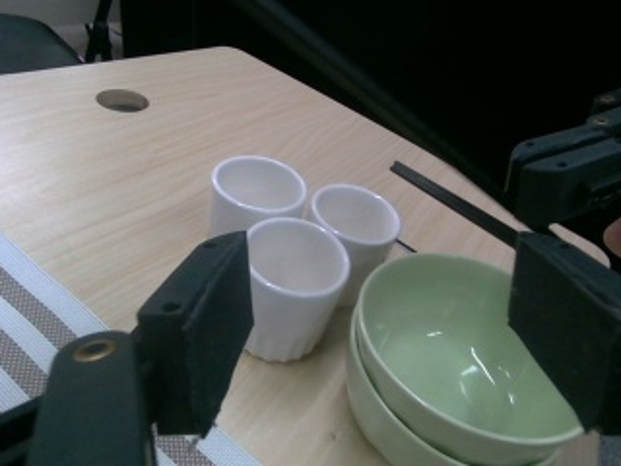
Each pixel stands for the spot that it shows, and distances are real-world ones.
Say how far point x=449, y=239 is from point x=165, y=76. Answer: roughly 381 millimetres
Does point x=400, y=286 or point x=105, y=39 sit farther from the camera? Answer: point x=105, y=39
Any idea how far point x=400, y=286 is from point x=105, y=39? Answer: roughly 976 millimetres
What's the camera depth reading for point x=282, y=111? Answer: roughly 524 millimetres
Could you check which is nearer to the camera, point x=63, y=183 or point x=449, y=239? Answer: point x=63, y=183
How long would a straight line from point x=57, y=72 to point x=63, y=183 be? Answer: roughly 194 millimetres
